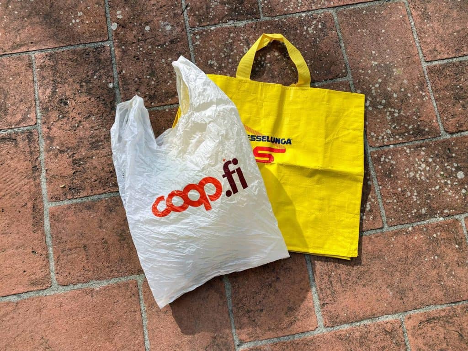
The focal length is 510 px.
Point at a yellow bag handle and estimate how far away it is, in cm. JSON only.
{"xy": [291, 52], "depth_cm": 105.0}
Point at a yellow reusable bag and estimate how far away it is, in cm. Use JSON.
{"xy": [305, 153], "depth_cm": 103.4}
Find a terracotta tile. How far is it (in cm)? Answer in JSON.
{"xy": [274, 54], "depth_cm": 109.1}
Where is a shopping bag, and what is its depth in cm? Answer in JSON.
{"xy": [193, 189], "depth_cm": 92.6}
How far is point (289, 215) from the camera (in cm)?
103.1
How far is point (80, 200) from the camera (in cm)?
104.8
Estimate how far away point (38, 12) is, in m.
1.081
